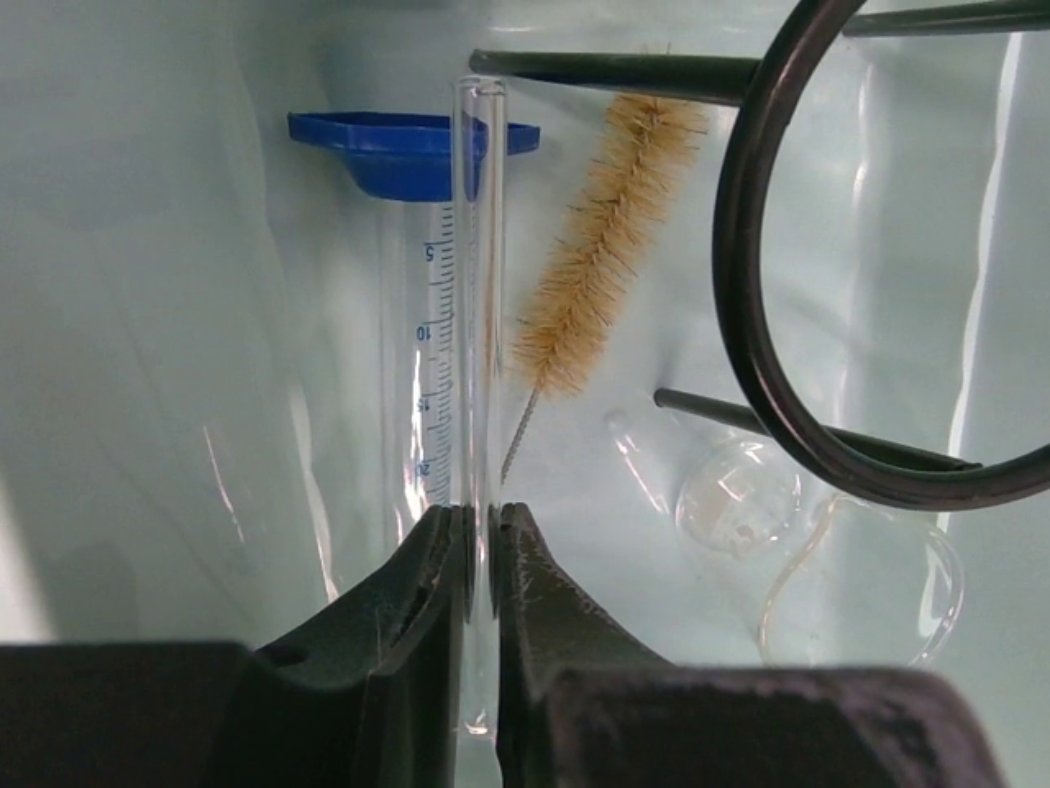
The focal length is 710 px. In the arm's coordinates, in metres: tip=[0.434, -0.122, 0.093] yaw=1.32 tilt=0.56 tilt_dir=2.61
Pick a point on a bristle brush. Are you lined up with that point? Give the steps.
Bristle brush: pixel (619, 209)
Going straight down, the gripper lands at: (454, 416)
Error right in the picture ≈ 0.047 m
Error up in the picture ≈ 0.061 m
Picture right, in the arm's axes = (cos(yaw), sin(yaw)) = (cos(1.32), sin(1.32)) = (0.248, 0.969)
Picture up, in the arm's axes = (-sin(yaw), cos(yaw)) = (-0.969, 0.248)
Move = error right * picture right + error up * picture up = 0.047 * (0.248, 0.969) + 0.061 * (-0.969, 0.248) = (-0.047, 0.061) m
Target = tip + move = (0.434, -0.122) + (-0.047, 0.061) = (0.387, -0.061) m
Length of the move = sqrt((-0.047)^2 + 0.061^2) = 0.077 m
Lined up (within 0.02 m)? 0.077 >= 0.02, so no
